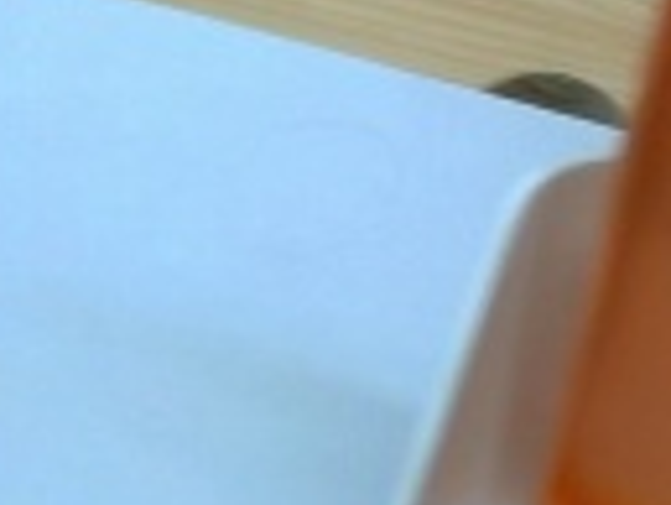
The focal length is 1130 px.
- Say the depth of the surface at (408, 101).
- Roughly 33.3 cm.
- Roughly how much farther back than the surface at (600, 320) is the surface at (408, 387)?
- Roughly 6.8 cm.
- Which is closest to the camera between the surface at (637, 335) and the surface at (174, 413)?
- The surface at (637, 335).
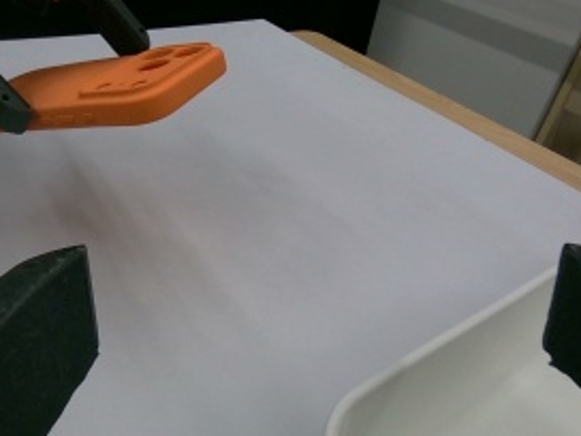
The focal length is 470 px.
- Say the depth of the case at (90, 84).
- Roughly 21.7 cm.
- Roughly how much farther back than the surface at (114, 315) is the surface at (419, 41)?
- Roughly 137.2 cm.
- Which is closest to the camera between the surface at (169, 317) and the surface at (41, 133)?
- The surface at (169, 317).
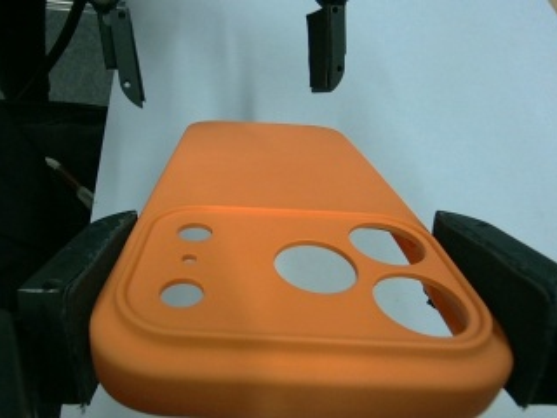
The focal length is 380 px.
- Say the depth of the case at (275, 201).
- Roughly 9.1 cm.
- Which is closest to the camera between the surface at (188, 392) and the surface at (127, 147)?
- The surface at (188, 392).
